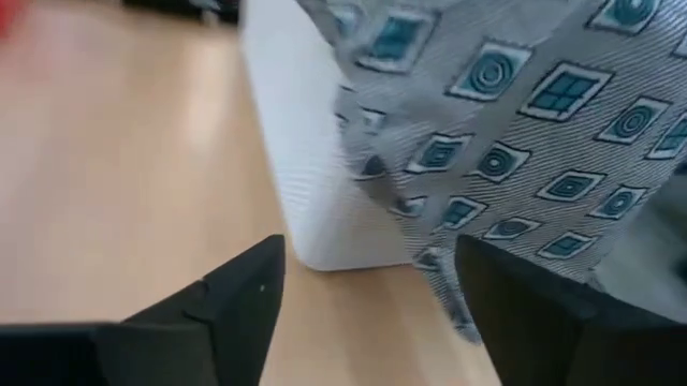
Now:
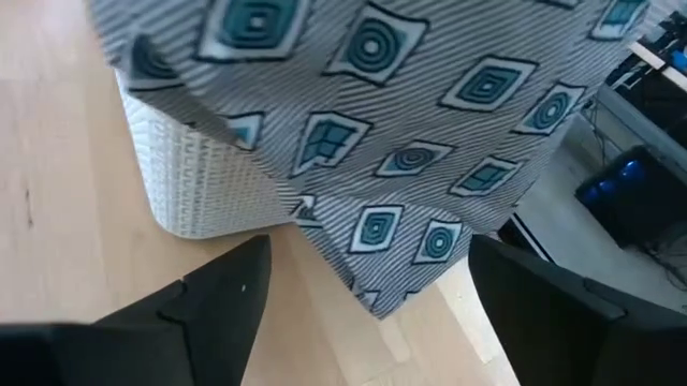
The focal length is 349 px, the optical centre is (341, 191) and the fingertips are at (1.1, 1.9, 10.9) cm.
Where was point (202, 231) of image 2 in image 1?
[328, 265]
